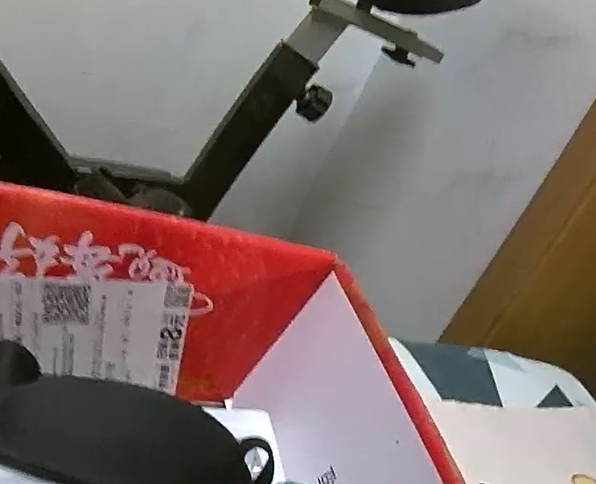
> How distant is the point at [118, 50] from the point at [303, 278]? I need it in inches.
30.8
> Kindly provide the distance between the point at [567, 294] and the point at [518, 334]. I need it in inches.
3.1
> I'd like the distance from the camera to the point at [567, 294]. I need it in inches.
26.4
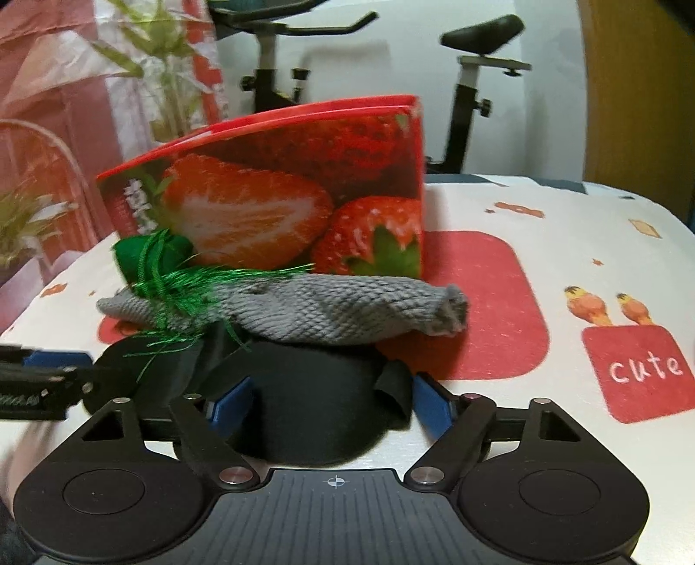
> How distant is the point at [398, 161] from the point at [384, 317]? I need it in inches.
3.9
> Kindly provide the distance between the point at [168, 370] and the point at [322, 154]. I need it in inches.
6.5
> I'd like the distance from the camera to the point at [254, 202]. I need it in inches.
8.7
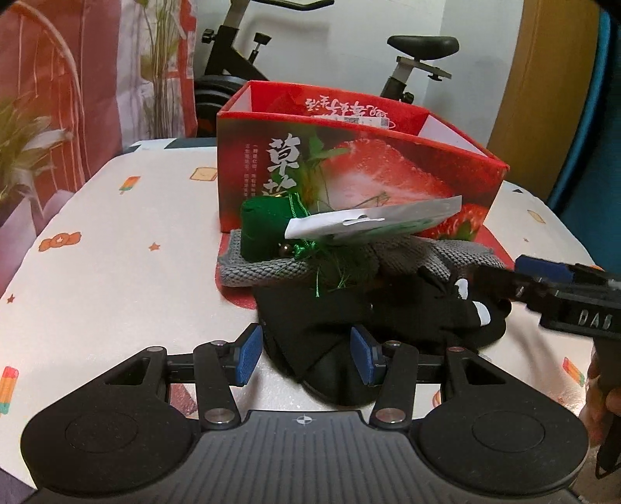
> How distant is the point at [476, 262] from the point at [344, 262]? I need it in inches.
5.4
> Kindly provide the distance between the point at [118, 292] and the point at [65, 274]. I need it in inches.
3.0
> I'd like the distance from the camera to the point at [65, 274]. I need it in inches.
8.5
